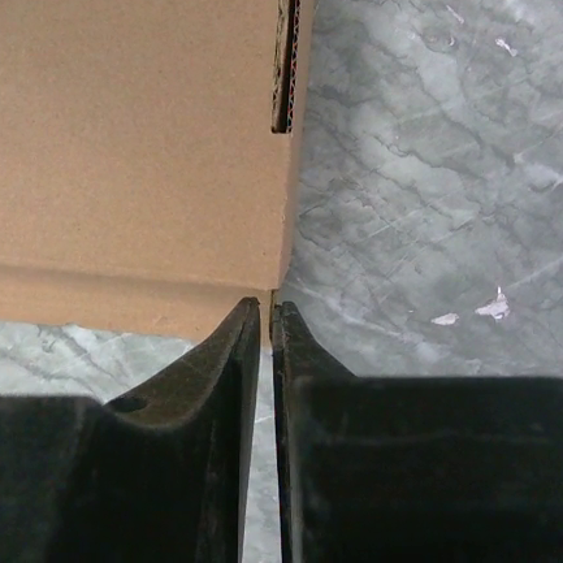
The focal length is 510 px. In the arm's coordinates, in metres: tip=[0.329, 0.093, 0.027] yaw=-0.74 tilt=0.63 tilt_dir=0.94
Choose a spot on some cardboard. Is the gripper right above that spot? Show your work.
Cardboard: at (78, 163)
Going straight down, the gripper lands at: (281, 284)
Offset right in the image ≈ -0.048 m
Offset up in the image ≈ 0.042 m
Image right, in the arm's axes = (cos(yaw), sin(yaw)) = (cos(-0.74), sin(-0.74)) = (0.738, -0.674)
Image up, in the arm's axes = (-sin(yaw), cos(yaw)) = (0.674, 0.738)
Move = offset right × image right + offset up × image up = -0.048 × (0.738, -0.674) + 0.042 × (0.674, 0.738) = (-0.007, 0.063) m
Goal = tip + move = (0.329, 0.093) + (-0.007, 0.063) = (0.322, 0.156) m
Length of the move = √((-0.007)² + 0.063²) = 0.063 m
Lined up (within 0.02 m)? 0.063 ≥ 0.02, so no
